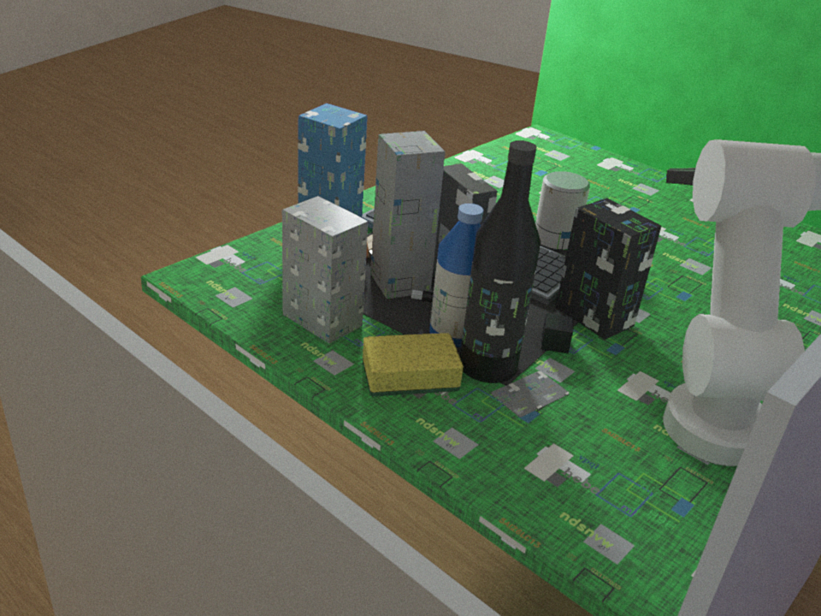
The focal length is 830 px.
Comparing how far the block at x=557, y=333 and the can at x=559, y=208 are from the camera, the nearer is the block.
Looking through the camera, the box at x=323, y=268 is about 103.6 cm away.
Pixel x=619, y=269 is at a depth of 108.4 cm.
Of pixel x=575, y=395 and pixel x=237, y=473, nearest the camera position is pixel x=237, y=473.
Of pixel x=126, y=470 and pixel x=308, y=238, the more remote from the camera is pixel x=308, y=238.
